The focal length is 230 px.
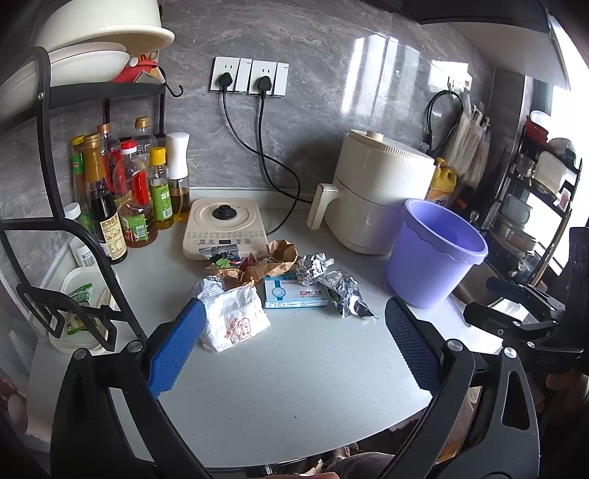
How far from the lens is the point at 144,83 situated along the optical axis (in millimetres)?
251

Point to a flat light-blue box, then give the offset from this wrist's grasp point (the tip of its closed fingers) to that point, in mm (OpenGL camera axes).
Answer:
(294, 294), offset (1, -60, -228)

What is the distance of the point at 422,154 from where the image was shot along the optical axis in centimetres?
44.7

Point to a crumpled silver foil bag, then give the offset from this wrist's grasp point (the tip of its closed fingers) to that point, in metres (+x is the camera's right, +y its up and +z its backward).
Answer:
(348,299), offset (0.087, -0.065, -0.215)

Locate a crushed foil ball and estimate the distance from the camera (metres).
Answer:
(313, 268), 0.362 metres

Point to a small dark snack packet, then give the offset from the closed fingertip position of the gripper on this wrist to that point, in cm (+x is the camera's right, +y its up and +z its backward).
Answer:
(220, 255), offset (-11.4, 0.5, -20.9)

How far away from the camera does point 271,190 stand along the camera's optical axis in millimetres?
614

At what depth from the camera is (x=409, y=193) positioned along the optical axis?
1.416 ft

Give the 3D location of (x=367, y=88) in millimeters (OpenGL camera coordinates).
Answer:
(201, 404, -501)

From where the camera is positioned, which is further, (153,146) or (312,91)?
(312,91)

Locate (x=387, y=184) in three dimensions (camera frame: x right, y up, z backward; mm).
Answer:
(186, 102, -414)

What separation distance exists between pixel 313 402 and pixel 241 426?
97 mm

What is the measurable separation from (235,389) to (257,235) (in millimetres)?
303

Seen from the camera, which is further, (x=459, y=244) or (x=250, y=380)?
(x=459, y=244)

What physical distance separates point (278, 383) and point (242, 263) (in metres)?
0.22

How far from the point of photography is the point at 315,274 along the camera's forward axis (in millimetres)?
363

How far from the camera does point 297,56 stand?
419mm

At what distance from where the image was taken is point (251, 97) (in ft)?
1.50

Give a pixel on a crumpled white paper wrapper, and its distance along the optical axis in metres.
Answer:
(233,316), 0.291 metres

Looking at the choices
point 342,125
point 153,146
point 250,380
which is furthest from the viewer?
point 342,125

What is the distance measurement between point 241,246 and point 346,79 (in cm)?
49.3

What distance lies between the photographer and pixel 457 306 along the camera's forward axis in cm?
40.5
